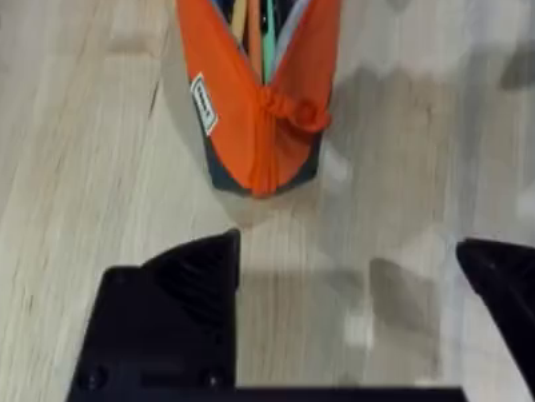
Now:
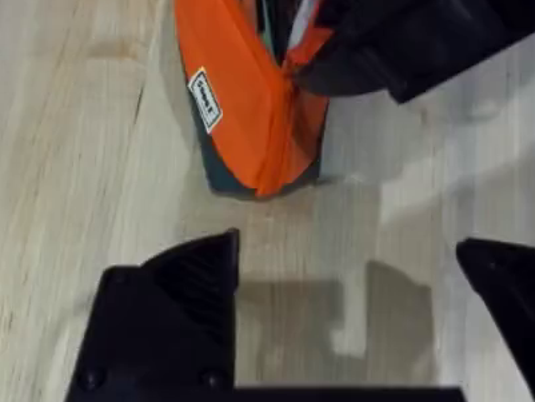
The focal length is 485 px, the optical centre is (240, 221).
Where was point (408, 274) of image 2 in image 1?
[409, 268]
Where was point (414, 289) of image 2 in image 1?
[416, 284]
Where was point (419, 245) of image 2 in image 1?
[421, 240]
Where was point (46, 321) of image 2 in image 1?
[63, 303]
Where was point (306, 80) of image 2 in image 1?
moved
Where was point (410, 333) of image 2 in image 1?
[408, 324]
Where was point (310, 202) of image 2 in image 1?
[315, 196]
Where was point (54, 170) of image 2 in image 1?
[73, 162]
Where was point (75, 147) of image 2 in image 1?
[93, 141]
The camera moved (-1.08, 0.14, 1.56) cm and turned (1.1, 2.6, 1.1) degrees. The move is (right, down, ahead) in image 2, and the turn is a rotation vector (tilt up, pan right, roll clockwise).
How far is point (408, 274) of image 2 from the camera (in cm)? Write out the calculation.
In image 1: (409, 268)
Lens distortion: small
Corrected for the turn = (409, 268) rotated by (-1.1, -2.6, -1.1) degrees = (386, 274)
Disparity in x = 386 - 408 = -22 px
Pixels from centre = 386 - 240 = 146 px
Depth = (focal length * move right - pixels from centre * move ahead) / disparity = (485 * (-1.08) - 146 * 1.56) / (-22) = (-523.8 - 227.76) / (-22) = -751.56 / (-22) = 34.2 cm
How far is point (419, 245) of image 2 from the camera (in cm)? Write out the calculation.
In image 1: (421, 240)
Lens distortion: small
Corrected for the turn = (421, 240) rotated by (-1.1, -2.6, -1.1) degrees = (397, 246)
Disparity in x = 397 - 419 = -22 px
Pixels from centre = 397 - 240 = 157 px
Depth = (focal length * move right - pixels from centre * move ahead) / disparity = (485 * (-1.08) - 157 * 1.56) / (-22) = (-523.8 - 244.92) / (-22) = -768.72 / (-22) = 34.9 cm
